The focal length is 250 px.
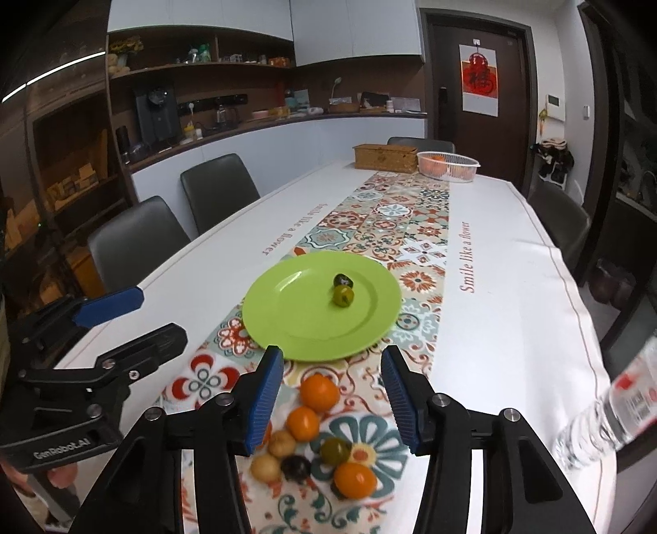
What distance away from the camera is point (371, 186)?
2.591ft

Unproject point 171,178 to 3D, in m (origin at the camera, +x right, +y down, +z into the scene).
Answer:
(-0.712, -0.461, 0.882)

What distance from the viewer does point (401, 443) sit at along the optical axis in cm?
19.8

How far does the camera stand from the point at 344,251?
47.0 centimetres

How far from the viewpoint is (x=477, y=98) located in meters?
1.482

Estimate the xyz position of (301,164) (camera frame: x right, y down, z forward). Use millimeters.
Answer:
(-235, -883, 1747)

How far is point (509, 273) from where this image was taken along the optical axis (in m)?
0.380

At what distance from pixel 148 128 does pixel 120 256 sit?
33.26 inches

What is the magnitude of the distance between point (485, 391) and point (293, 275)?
0.323 meters

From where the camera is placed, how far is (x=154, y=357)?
3.82 inches

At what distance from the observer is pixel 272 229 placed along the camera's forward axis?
0.587 meters

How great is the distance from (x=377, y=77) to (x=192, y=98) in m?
1.457

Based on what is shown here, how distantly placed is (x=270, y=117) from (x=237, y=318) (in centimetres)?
189.1

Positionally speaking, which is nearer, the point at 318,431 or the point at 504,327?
the point at 318,431

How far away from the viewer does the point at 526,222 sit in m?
0.542

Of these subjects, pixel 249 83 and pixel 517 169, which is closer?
pixel 249 83

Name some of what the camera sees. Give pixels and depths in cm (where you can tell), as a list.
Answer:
- dark fruit (343, 280): 35.9 cm
- clear water bottle (608, 415)
- green plate (296, 325): 33.0 cm
- green fruit (335, 451): 18.2 cm

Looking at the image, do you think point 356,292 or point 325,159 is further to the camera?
point 325,159
